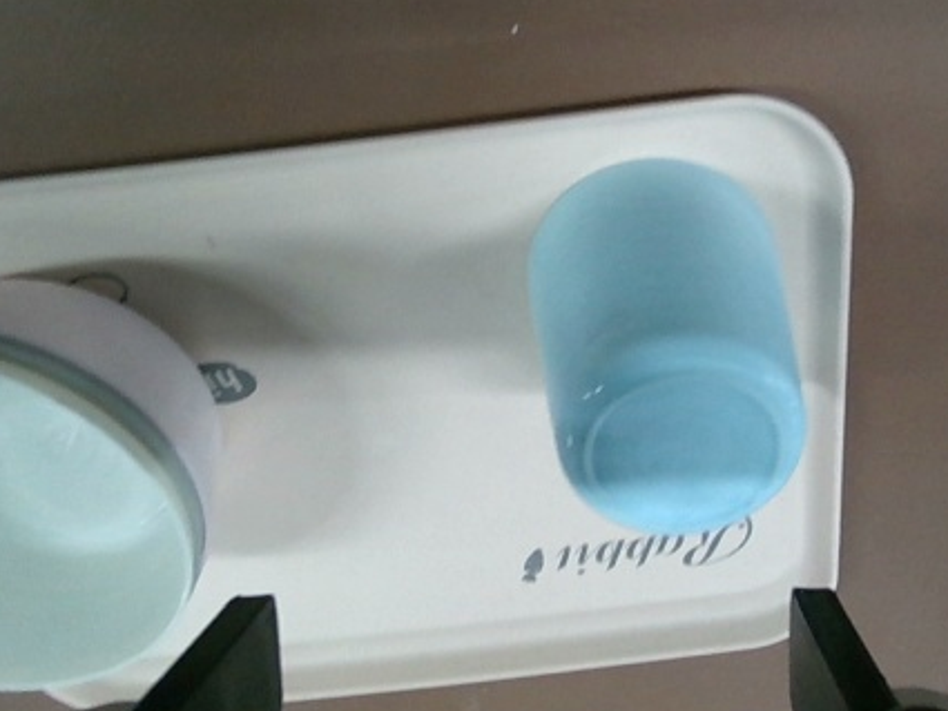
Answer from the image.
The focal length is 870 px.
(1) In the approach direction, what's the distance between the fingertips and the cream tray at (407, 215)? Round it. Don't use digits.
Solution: Ten centimetres.
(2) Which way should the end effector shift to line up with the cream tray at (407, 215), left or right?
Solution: Left.
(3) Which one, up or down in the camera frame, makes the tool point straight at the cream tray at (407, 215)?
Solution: Up.
